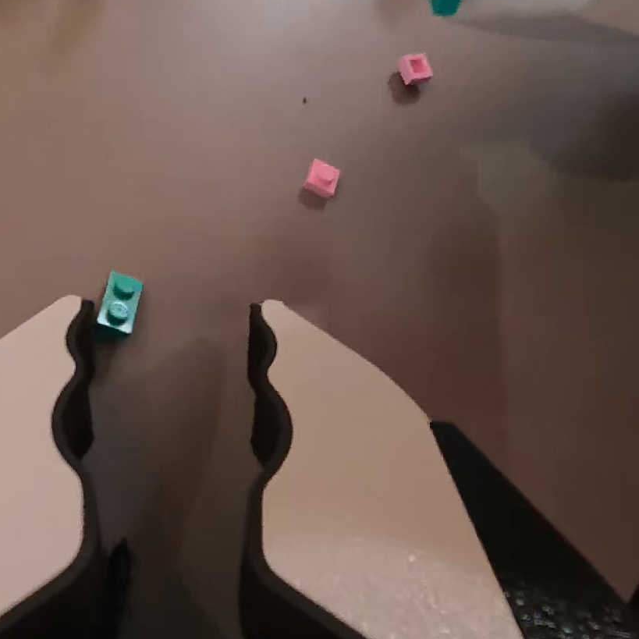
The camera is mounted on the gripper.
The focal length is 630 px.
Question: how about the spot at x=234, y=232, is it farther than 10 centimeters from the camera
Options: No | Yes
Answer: Yes

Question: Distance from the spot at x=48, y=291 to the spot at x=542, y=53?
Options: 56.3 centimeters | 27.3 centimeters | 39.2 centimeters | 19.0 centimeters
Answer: 19.0 centimeters

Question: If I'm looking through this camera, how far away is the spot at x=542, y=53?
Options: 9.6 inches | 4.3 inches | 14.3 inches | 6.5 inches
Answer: 9.6 inches

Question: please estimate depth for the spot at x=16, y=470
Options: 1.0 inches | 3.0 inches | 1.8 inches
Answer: 3.0 inches

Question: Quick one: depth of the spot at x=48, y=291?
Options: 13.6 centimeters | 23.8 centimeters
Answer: 13.6 centimeters

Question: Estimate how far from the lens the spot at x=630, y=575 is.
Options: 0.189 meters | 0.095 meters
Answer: 0.189 meters

